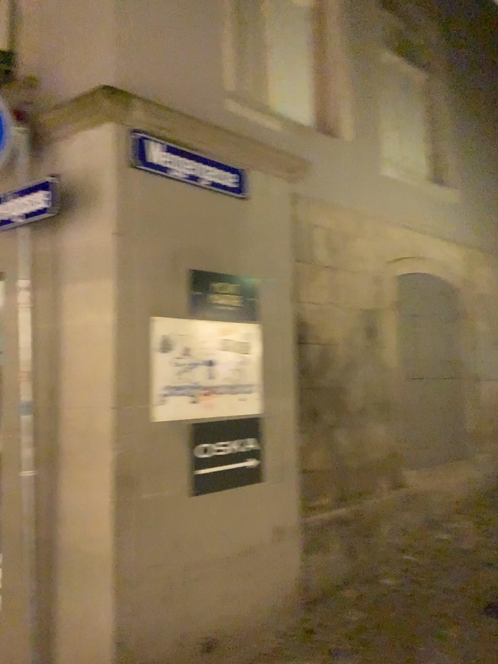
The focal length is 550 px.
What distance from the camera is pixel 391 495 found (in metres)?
4.41

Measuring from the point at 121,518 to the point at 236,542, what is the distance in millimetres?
757

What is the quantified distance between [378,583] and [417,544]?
68 centimetres

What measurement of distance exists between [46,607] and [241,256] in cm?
235

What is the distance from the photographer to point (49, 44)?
3.59 meters

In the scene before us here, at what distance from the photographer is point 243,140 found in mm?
3529

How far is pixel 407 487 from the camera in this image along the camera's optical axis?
4.55 metres

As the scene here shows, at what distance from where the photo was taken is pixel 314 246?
4.03 m

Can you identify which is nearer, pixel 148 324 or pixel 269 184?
pixel 148 324

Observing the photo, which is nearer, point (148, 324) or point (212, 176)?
point (148, 324)

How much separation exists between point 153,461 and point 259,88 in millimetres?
2779

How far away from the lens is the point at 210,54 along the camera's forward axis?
350cm

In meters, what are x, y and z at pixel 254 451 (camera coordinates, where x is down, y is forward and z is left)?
(0.77, 3.37, -0.04)

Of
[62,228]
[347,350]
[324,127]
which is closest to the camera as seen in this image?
[62,228]

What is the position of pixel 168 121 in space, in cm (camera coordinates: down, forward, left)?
(-114, 311, 44)

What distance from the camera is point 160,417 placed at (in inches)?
116

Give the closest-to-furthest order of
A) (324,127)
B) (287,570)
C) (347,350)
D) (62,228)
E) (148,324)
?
(148,324)
(62,228)
(287,570)
(347,350)
(324,127)

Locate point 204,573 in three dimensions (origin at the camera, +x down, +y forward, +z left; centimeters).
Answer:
(136, 304, 24)

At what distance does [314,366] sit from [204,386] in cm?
102

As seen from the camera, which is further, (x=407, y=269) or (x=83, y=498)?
(x=407, y=269)

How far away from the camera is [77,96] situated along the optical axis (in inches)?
131

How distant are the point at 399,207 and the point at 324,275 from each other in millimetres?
1263

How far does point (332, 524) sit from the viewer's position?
3.90m
